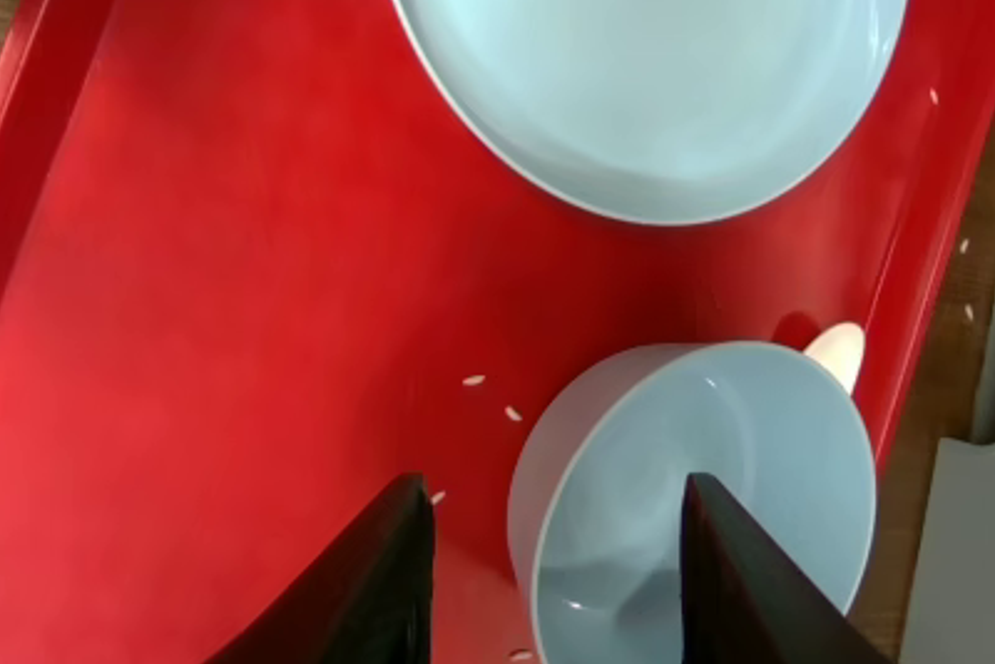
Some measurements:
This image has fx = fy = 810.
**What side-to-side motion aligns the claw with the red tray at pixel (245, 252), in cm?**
left 8.2 cm

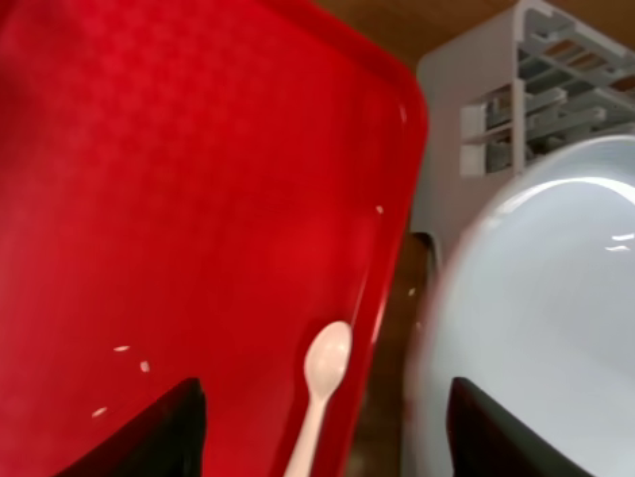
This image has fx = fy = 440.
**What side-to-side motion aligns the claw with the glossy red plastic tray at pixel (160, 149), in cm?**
left 10.9 cm

